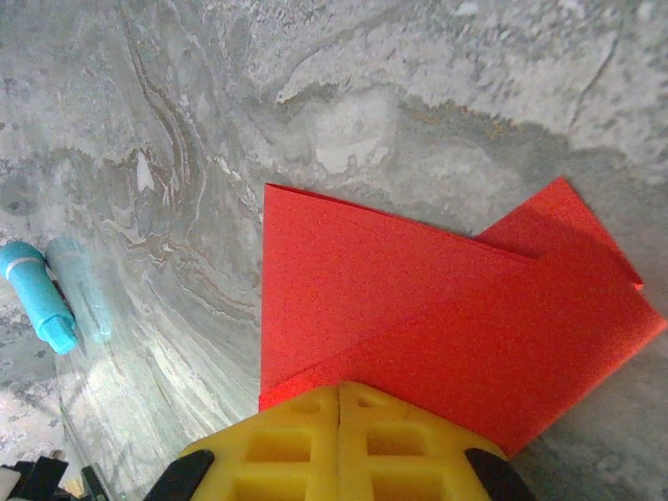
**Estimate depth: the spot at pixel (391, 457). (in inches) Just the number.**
2.4

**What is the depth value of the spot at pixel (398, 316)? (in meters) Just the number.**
0.079

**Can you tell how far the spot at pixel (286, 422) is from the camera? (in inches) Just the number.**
2.9

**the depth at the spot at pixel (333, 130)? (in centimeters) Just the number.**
8.8

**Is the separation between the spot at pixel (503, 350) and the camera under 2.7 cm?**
no

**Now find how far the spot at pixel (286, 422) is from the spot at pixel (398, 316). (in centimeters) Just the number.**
2.8

